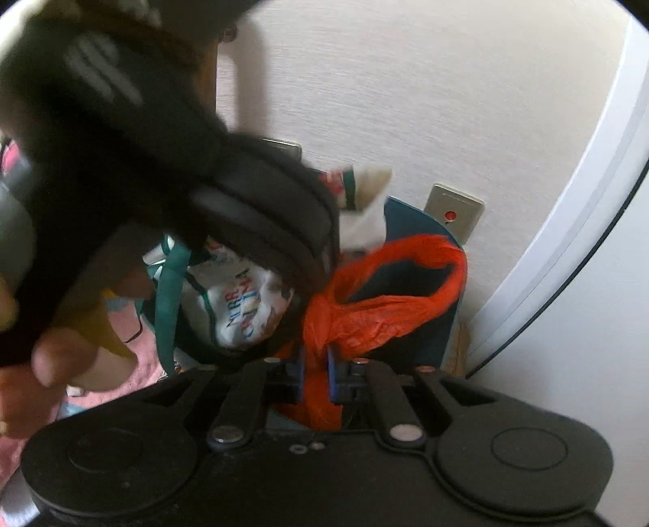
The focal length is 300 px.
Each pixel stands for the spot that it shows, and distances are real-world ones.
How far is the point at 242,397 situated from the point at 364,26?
377 mm

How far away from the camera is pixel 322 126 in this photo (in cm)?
37.6

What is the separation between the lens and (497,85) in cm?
25.4

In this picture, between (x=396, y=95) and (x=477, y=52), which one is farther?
(x=396, y=95)

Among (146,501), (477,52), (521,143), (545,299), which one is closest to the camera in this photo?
(146,501)

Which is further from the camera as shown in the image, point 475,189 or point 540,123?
point 475,189

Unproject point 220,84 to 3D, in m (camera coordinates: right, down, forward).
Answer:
(-0.146, -0.285, 0.359)

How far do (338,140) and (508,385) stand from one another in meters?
0.463

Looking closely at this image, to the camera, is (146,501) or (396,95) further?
(396,95)

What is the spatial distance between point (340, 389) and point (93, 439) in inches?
2.92

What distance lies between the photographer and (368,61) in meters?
0.288

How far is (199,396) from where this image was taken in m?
0.070

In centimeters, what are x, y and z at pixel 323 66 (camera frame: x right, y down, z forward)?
(0.5, -26.4, 30.8)

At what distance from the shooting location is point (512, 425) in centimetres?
5.2

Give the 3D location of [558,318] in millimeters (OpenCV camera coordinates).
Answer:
(340, 58, 327)

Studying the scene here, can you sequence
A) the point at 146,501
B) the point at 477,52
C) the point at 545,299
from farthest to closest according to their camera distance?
the point at 545,299
the point at 477,52
the point at 146,501

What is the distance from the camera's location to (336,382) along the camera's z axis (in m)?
0.095

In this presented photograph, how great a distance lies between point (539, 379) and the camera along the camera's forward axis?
324mm

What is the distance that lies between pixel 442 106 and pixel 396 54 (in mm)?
85

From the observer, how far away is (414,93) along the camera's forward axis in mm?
302

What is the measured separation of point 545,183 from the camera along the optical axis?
31.9cm

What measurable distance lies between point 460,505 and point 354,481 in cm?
1.9

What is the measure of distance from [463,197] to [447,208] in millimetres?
33
